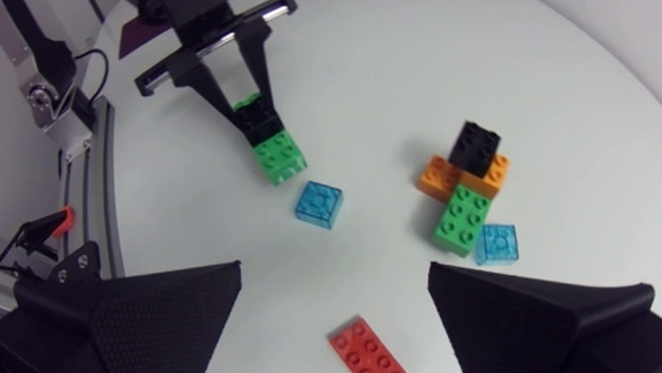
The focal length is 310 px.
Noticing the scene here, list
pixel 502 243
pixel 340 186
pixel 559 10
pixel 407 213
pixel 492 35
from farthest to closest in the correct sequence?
pixel 559 10
pixel 492 35
pixel 340 186
pixel 407 213
pixel 502 243

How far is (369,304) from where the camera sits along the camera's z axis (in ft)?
0.741

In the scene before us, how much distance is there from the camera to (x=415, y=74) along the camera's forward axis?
35.1 centimetres

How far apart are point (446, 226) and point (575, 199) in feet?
0.579

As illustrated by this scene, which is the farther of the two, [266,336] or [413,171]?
[413,171]

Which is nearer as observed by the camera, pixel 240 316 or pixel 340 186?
pixel 240 316

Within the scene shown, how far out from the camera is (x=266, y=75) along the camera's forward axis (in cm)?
25.4

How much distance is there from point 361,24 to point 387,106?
18.8 centimetres

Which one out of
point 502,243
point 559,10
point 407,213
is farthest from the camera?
point 559,10

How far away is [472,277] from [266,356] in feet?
0.644

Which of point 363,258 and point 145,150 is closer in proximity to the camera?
point 363,258

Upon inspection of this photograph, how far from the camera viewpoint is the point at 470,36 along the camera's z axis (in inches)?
15.39

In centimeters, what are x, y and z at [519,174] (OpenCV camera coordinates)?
(19.1, -1.3, 26.7)

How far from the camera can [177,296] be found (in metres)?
0.067

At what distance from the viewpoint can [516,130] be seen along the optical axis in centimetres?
29.4

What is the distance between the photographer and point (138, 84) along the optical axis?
0.225m

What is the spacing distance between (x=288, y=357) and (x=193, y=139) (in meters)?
0.264

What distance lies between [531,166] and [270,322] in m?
0.294

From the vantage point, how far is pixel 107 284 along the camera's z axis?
5.7cm

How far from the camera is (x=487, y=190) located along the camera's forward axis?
211 mm

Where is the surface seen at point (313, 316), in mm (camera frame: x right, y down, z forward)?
(-14, 102, 225)

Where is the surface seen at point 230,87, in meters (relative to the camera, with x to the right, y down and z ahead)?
(-0.134, -0.132, 0.377)

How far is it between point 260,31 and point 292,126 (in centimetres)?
11.7
